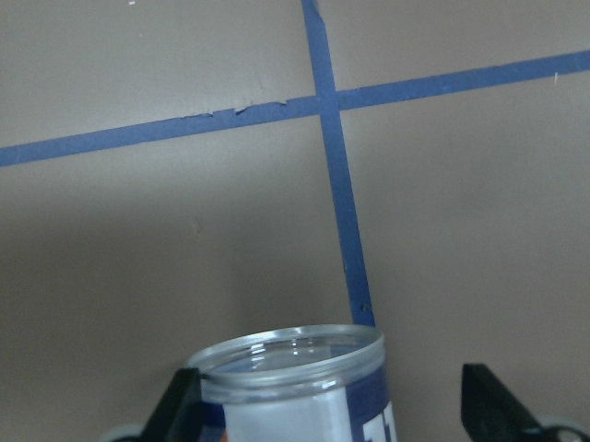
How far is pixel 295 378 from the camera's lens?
0.145 metres

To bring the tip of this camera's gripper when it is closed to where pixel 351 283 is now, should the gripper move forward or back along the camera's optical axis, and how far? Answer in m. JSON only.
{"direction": "forward", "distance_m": 0.041}

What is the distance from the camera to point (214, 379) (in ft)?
0.492

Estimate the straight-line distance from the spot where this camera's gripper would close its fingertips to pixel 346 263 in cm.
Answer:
5.7

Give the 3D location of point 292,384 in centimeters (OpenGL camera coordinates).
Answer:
(-0.1, -5.5, -14.4)

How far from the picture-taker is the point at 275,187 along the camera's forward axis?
0.207 meters

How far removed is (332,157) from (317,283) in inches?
2.39

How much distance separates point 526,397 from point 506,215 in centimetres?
8.3

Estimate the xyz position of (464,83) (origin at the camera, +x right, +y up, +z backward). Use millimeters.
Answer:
(79, 65, -203)

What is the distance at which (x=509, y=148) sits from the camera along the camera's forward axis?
0.200 m

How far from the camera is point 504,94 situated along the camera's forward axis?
0.202m

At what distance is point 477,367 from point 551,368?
0.080 meters

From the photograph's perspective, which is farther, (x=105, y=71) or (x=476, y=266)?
(x=105, y=71)

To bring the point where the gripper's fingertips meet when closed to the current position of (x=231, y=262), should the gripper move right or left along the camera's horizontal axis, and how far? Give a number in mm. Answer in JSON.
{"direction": "left", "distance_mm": 43}

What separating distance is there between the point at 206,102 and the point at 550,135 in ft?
0.539

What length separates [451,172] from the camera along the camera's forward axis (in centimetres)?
20.1

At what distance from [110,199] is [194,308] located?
0.069 meters

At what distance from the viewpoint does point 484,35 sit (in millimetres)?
204

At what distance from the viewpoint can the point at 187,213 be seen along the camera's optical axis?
210 millimetres

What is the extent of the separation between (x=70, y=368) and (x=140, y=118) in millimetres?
128

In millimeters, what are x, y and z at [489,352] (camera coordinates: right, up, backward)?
(87, -60, -195)

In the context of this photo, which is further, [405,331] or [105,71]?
[105,71]

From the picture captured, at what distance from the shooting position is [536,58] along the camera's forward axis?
0.661 ft

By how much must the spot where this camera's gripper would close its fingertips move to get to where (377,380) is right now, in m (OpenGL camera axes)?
(0.021, -0.007, -0.012)
